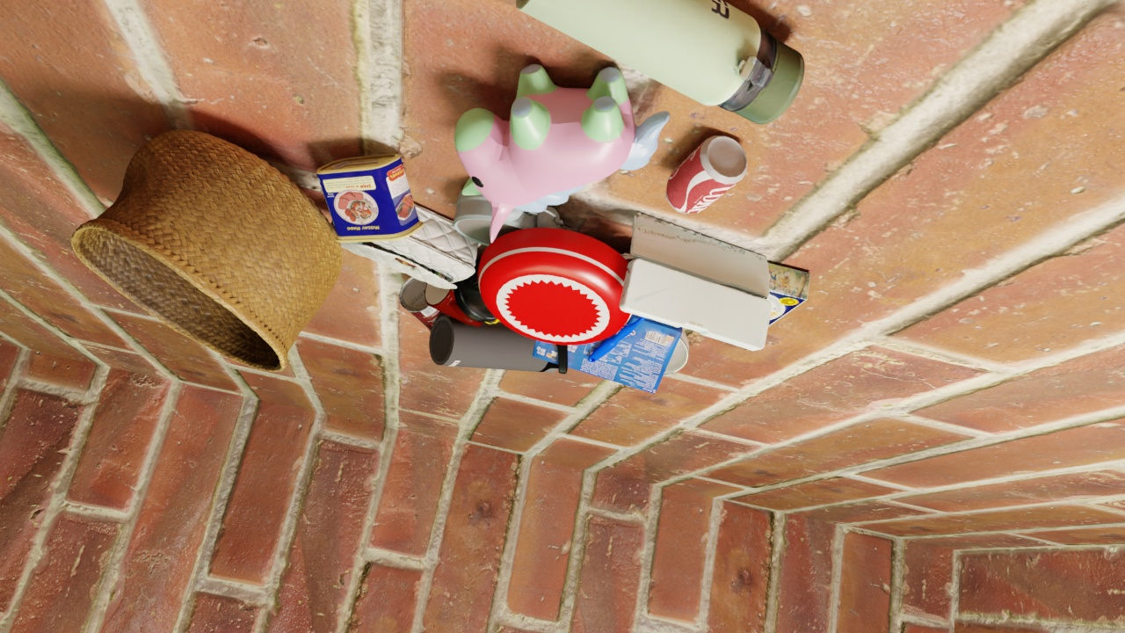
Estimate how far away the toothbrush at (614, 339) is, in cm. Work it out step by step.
Edges: (588, 360), (641, 317)
Physical size parallel to the image plane ~ 9.8 cm
Size in the image = sqrt((641 - 588)**2 + (360 - 317)**2) = 68 px
Focal length ~ 810 px
Depth = focal length * physical size / size in the image = 810 * 9.8 / 68 = 116.7 cm
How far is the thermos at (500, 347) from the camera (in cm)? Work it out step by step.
Edges: (430, 353), (556, 365)
Physical size parallel to the image plane ~ 22.2 cm
Size in the image = sqrt((556 - 430)**2 + (365 - 353)**2) = 127 px
Depth = focal length * physical size / size in the image = 810 * 22.2 / 127 = 141.6 cm
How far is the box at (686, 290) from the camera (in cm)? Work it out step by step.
Edges: (629, 263), (772, 307)
Physical size parallel to the image plane ~ 18.5 cm
Size in the image = sqrt((772 - 629)**2 + (307 - 263)**2) = 150 px
Depth = focal length * physical size / size in the image = 810 * 18.5 / 150 = 99.9 cm
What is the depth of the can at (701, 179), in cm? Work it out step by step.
Edges: (669, 204), (740, 144)
Physical size parallel to the image plane ~ 9.7 cm
Size in the image = sqrt((740 - 669)**2 + (204 - 144)**2) = 93 px
Depth = focal length * physical size / size in the image = 810 * 9.7 / 93 = 84.5 cm
